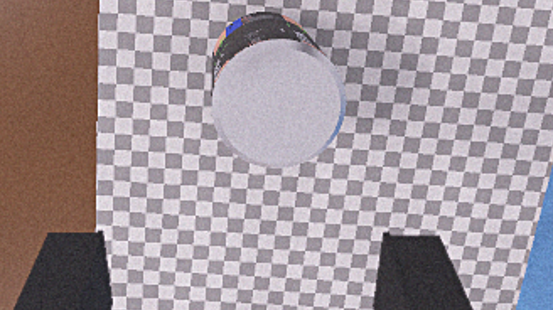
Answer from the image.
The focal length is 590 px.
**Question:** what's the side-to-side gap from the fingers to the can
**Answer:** Right by 1.7 cm.

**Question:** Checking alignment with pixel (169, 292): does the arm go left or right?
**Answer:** Left.

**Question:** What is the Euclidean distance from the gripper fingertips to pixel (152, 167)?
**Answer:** 30.6 cm.

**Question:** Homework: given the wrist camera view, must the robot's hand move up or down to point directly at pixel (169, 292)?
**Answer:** Down.

